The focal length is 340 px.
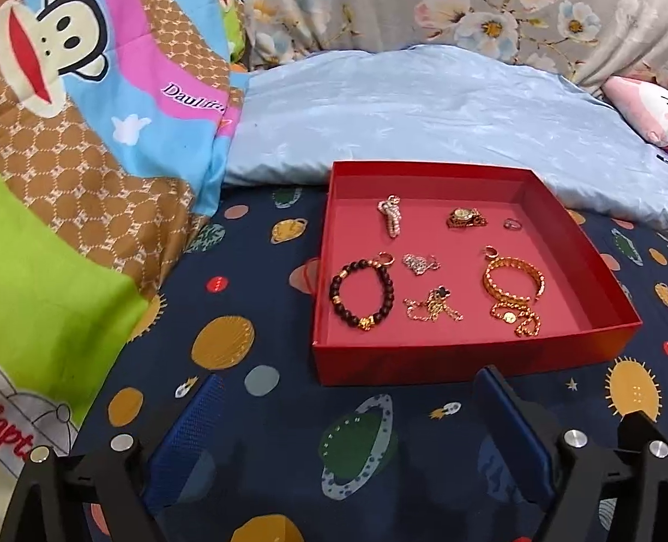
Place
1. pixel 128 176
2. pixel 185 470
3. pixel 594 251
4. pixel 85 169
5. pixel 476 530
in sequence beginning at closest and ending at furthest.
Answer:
1. pixel 185 470
2. pixel 476 530
3. pixel 594 251
4. pixel 85 169
5. pixel 128 176

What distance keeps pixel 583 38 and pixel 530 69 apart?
0.252 meters

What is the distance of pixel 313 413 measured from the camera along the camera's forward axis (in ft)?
0.658

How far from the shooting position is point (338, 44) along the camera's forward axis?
0.933 metres

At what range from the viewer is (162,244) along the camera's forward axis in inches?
12.38

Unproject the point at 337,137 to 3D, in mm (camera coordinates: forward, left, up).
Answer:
(430, -3, 181)

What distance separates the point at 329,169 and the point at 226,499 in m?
0.341

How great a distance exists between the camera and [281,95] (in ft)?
1.995

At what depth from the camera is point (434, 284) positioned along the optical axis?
0.910 ft

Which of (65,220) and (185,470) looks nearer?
(185,470)

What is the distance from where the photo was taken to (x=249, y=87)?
68.0cm

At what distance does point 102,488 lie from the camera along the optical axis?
0.048m

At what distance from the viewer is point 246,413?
0.659 feet

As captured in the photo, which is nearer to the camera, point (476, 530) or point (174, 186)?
point (476, 530)

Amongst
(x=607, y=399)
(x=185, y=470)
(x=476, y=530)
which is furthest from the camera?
(x=607, y=399)

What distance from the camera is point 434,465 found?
16.8 centimetres

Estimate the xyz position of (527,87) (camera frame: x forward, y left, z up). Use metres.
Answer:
(0.755, -0.558, 0.541)

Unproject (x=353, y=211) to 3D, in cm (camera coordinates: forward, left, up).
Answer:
(36.1, -2.1, 6.5)

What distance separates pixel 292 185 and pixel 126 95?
0.284 m

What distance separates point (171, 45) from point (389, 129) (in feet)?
1.400

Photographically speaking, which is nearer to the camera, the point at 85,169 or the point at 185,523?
the point at 185,523

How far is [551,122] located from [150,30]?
2.634 feet
